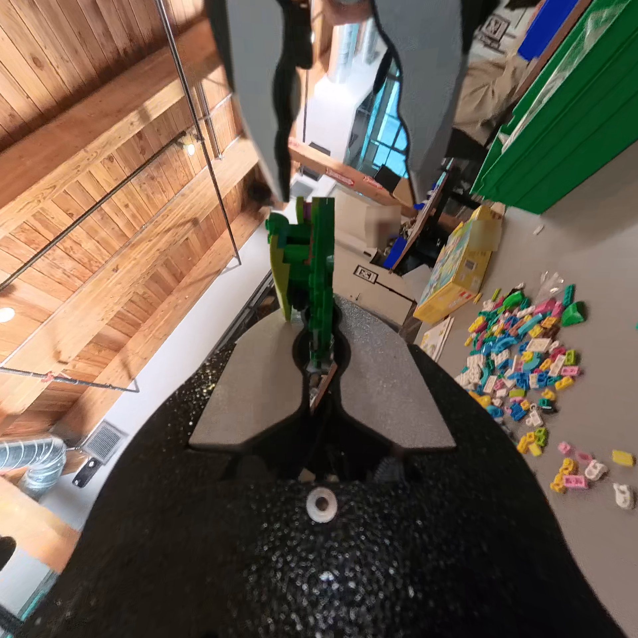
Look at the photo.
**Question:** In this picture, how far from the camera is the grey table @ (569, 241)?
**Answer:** It's roughly 37.4 cm from the lens.

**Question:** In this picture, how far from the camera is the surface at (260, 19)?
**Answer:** It's roughly 11.1 cm from the lens.

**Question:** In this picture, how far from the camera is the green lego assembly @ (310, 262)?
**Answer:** It's roughly 10.3 cm from the lens.

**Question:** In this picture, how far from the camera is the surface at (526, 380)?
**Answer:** It's roughly 30.8 cm from the lens.

